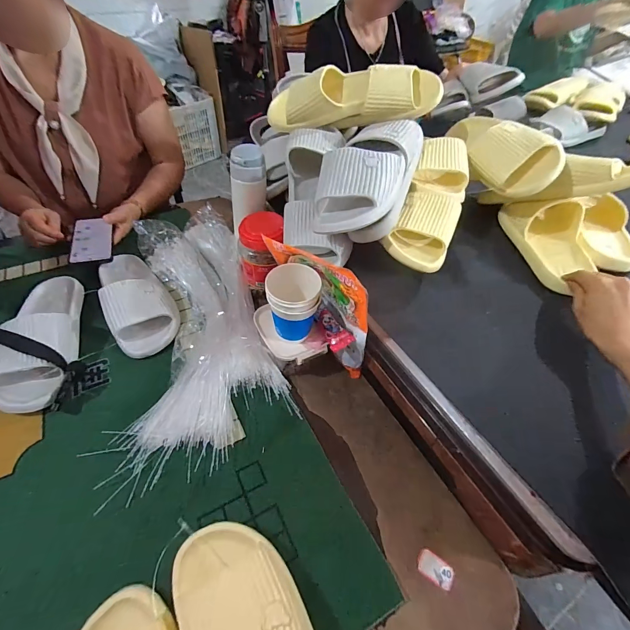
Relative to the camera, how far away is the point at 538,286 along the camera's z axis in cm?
52.5

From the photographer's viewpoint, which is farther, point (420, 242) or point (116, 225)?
point (116, 225)

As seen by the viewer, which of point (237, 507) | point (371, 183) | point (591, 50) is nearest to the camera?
point (237, 507)

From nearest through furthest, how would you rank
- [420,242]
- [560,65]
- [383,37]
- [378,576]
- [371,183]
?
1. [378,576]
2. [371,183]
3. [420,242]
4. [383,37]
5. [560,65]

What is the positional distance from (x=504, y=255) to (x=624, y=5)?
1.138 m

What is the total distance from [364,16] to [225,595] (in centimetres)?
132.0

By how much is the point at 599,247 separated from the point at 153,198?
0.947 m

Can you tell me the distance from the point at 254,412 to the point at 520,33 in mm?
1965

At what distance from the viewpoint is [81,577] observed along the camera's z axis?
21.97 inches

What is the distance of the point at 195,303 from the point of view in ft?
1.913

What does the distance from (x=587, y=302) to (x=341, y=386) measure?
0.342 meters

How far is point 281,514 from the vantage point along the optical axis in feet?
1.286

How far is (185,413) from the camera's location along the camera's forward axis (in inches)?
17.36

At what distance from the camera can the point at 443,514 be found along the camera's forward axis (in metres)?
0.407

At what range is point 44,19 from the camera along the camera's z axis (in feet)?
2.060

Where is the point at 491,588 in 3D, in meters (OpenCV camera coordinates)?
(0.189, 0.292, 0.363)

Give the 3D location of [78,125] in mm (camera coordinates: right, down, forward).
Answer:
(-550, -440, 762)

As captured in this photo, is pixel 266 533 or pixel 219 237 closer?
pixel 266 533

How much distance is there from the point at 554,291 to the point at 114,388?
0.741 metres

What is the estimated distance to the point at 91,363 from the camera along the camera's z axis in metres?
0.511

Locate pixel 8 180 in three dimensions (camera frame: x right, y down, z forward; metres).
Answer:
(-0.763, -0.335, 0.816)

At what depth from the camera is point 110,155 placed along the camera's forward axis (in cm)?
81.4

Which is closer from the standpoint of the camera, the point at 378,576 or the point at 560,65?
the point at 378,576
